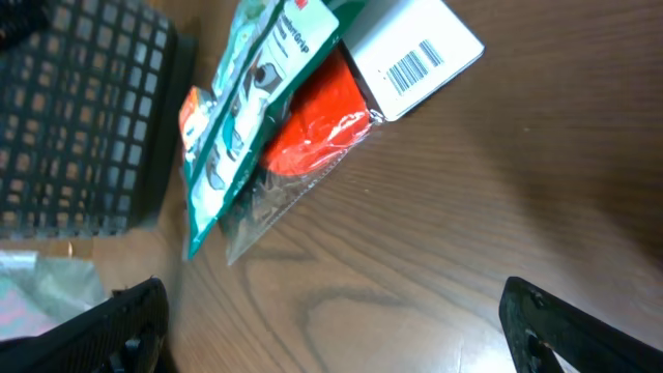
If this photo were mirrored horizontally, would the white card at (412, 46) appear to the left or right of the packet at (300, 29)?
Left

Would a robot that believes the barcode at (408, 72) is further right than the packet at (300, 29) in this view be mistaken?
No

